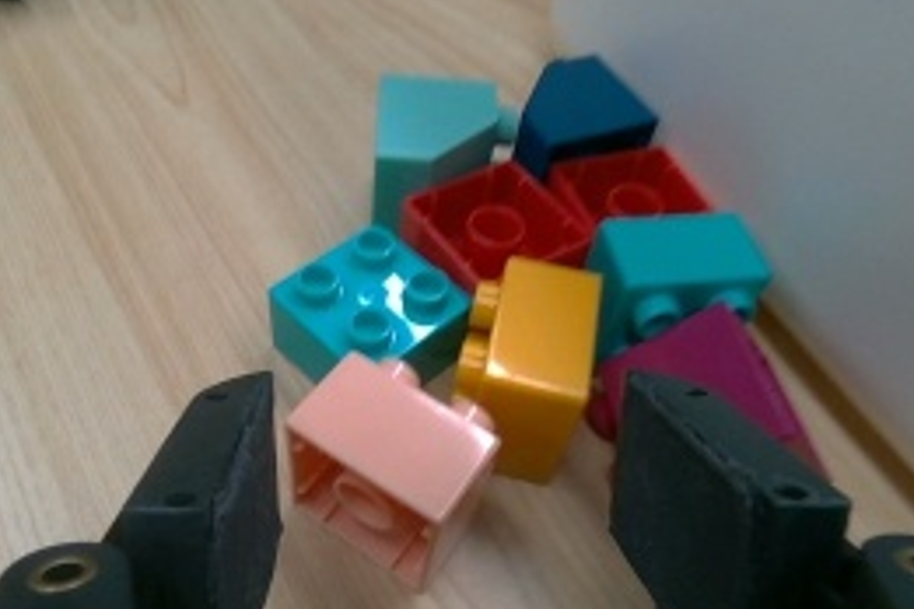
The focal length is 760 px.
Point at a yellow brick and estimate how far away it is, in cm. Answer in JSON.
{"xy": [534, 362], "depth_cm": 13.7}
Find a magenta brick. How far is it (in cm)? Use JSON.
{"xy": [702, 362], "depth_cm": 14.6}
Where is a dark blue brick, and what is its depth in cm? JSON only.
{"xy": [586, 113], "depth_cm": 18.3}
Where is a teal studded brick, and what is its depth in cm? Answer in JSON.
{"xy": [372, 306], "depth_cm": 15.4}
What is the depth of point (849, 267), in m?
0.152
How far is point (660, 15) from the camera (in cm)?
18.0
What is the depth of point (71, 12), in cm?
25.1
